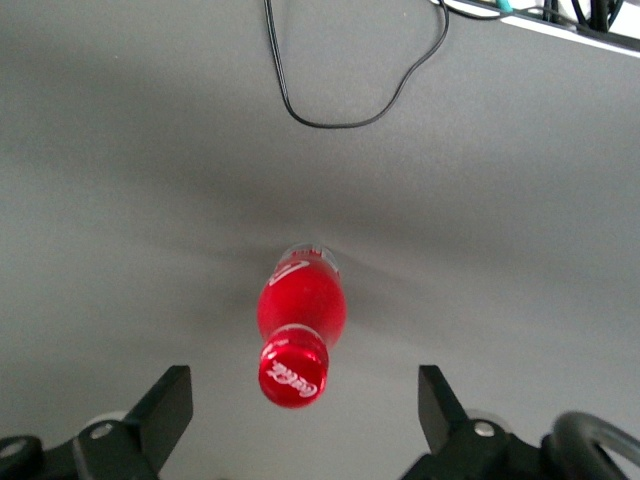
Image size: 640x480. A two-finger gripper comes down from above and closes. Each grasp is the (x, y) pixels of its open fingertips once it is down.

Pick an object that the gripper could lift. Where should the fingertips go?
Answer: [[243, 339], [348, 349]]

